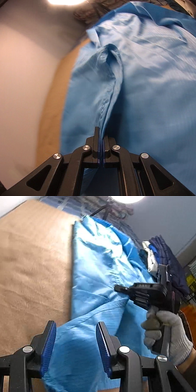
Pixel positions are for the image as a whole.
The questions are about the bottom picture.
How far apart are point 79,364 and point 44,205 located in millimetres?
663

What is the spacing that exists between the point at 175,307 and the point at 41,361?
294 millimetres

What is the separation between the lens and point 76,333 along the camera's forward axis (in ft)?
0.627

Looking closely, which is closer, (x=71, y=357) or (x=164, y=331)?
(x=71, y=357)

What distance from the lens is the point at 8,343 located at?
5.84 inches

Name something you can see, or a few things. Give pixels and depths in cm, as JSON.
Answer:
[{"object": "large shiny blue garment", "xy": [100, 268], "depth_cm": 39.2}, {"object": "tan blanket", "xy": [0, 276], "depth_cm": 19.5}]

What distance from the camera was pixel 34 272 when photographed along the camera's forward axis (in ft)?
0.811

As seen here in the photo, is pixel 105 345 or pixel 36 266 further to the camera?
pixel 36 266

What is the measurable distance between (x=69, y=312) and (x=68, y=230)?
0.350 m

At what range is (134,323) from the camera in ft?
1.139

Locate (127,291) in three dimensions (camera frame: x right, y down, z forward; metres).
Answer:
(0.076, -0.007, 0.331)

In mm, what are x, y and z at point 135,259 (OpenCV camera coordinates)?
(197, -172, 636)

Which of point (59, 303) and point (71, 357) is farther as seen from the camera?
point (59, 303)

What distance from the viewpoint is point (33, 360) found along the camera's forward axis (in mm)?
65

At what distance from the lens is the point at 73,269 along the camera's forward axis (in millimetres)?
321

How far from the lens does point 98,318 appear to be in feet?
0.793

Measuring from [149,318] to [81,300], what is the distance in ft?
0.510

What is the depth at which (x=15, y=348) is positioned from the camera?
0.496 feet
